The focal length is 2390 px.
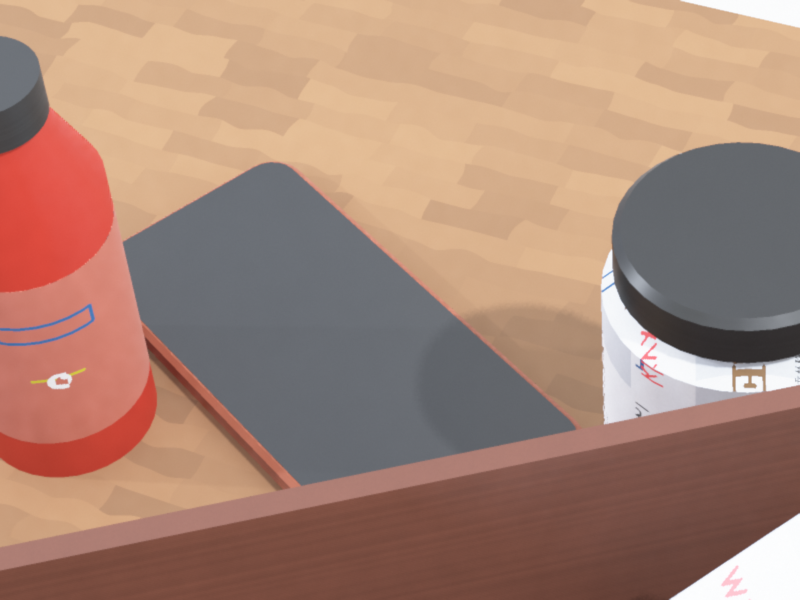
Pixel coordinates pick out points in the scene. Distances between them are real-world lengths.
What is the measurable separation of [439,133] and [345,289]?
0.077 meters

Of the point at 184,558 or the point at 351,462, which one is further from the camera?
the point at 351,462

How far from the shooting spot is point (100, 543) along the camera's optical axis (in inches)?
19.44

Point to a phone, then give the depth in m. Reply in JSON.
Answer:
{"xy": [319, 337], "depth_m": 0.679}

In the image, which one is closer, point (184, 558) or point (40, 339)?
point (184, 558)

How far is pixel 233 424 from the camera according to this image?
66.1cm

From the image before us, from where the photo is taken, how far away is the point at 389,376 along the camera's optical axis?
0.667 meters

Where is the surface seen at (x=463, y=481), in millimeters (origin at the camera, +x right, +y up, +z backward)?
(13, -38, -500)

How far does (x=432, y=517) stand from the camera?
50.7 cm

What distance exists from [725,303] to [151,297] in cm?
21.4

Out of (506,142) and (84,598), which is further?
(506,142)

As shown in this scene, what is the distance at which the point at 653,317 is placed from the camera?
54.5 cm

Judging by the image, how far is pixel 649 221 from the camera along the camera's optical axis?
1.823ft

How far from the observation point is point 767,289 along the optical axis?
1.767 ft

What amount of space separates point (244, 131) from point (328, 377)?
0.115 meters

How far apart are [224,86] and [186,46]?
25 mm

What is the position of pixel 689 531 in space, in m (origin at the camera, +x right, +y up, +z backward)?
(0.064, -0.051, -0.528)

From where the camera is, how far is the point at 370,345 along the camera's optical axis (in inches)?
26.58
